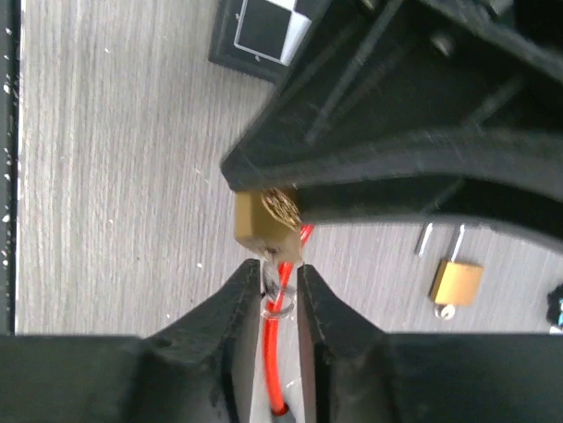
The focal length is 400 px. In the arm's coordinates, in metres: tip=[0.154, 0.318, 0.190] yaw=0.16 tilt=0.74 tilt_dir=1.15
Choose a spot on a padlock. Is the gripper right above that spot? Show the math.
Padlock: pixel (458, 277)
Spot straight below the gripper: (269, 262)
Offset right in the image ~ 0.307 m
Offset up in the image ~ -0.129 m
Image right, in the arm's axes = (cos(yaw), sin(yaw)) = (cos(0.16), sin(0.16)) = (0.987, 0.159)
Image up, in the arm's axes = (-sin(yaw), cos(yaw)) = (-0.159, 0.987)
Move = offset right * image right + offset up * image up = 0.307 * (0.987, 0.159) + (-0.129) * (-0.159, 0.987) = (0.324, -0.079) m
Goal = tip + move = (0.154, 0.318) + (0.324, -0.079) = (0.478, 0.239) m
Distance to move = sqrt(0.324**2 + (-0.079)**2) = 0.333 m
Lined up (within 0.02 m)? 0.333 >= 0.02, so no
